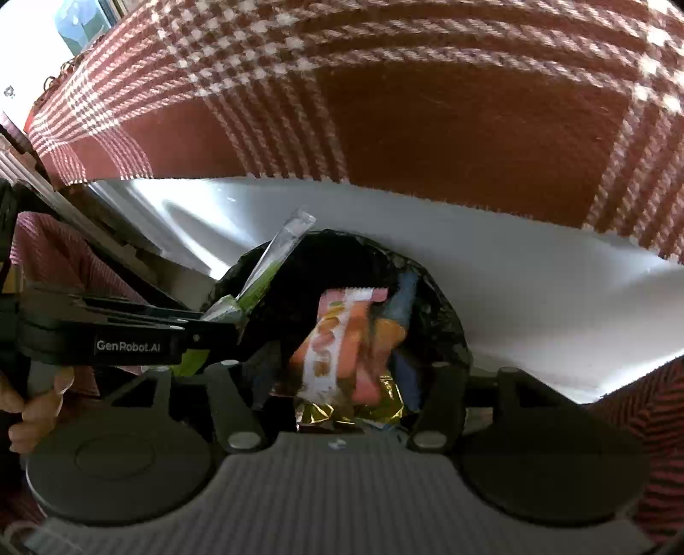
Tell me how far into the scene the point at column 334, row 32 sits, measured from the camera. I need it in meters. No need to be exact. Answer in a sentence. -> I'd say 0.09 metres.
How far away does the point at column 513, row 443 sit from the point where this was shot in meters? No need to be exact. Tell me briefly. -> Roughly 0.05 metres.
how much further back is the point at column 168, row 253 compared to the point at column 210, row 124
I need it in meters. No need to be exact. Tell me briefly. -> 0.68 metres farther.
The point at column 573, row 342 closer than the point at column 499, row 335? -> yes
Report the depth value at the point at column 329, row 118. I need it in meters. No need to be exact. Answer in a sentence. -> It's 0.13 metres away.
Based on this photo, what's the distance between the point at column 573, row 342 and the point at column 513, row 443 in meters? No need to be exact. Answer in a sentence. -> My estimate is 0.32 metres.
